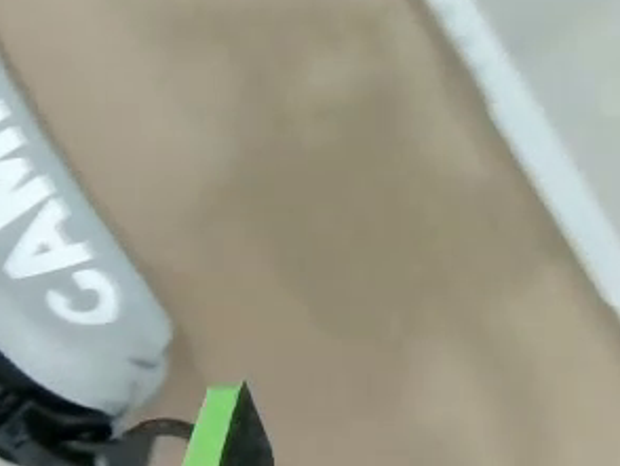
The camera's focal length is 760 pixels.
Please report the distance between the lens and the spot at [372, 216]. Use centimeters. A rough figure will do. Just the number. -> 29
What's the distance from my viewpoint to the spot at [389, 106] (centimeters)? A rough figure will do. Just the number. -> 28
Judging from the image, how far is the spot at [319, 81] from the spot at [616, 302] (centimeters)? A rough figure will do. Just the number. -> 13
